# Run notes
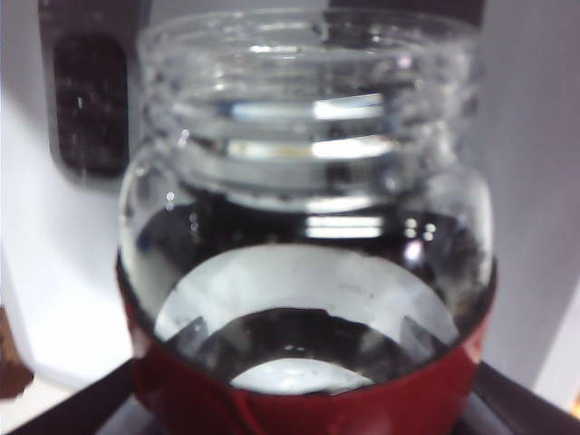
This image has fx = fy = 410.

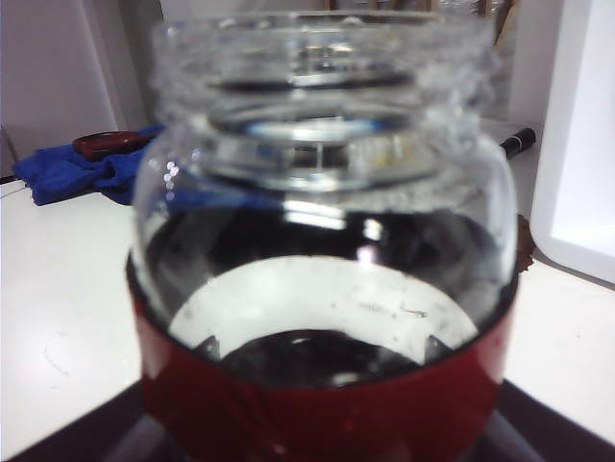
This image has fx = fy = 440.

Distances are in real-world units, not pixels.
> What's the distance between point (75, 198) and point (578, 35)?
Just about 38.1 centimetres.
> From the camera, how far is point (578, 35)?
That's 18.1 centimetres.
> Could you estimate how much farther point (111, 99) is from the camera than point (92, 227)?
Point (111, 99) is 273.1 centimetres farther back.
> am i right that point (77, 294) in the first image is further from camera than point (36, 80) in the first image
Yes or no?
yes
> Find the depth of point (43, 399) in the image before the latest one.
Point (43, 399) in the image before the latest one sits about 23.1 centimetres away.
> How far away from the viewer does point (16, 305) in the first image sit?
21.0 centimetres or so.
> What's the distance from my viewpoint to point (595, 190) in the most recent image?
Depth: 21.4 centimetres.
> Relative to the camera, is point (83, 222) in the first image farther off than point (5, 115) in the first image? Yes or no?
yes
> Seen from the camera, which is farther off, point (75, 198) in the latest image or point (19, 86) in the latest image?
That's point (19, 86) in the latest image.
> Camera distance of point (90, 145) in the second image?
42.4 centimetres from the camera.
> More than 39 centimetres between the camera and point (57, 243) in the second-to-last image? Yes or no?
no
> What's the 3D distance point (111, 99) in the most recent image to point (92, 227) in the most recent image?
They're about 313.3 centimetres apart.
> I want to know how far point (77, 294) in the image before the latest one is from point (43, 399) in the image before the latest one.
6.1 centimetres
